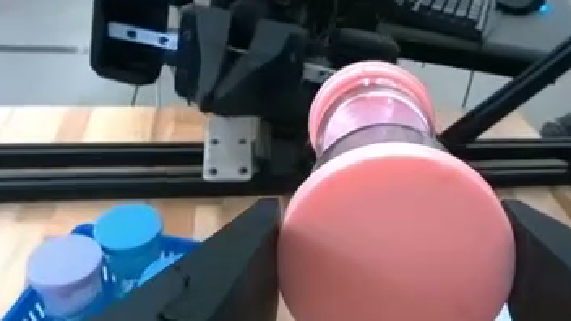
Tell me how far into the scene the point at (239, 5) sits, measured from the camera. About 31.6 centimetres from the camera.
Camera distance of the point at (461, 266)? 9.2 centimetres, roughly.
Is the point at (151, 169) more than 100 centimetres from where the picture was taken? no
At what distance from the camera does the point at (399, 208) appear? The camera is 9.1 centimetres from the point at (399, 208).
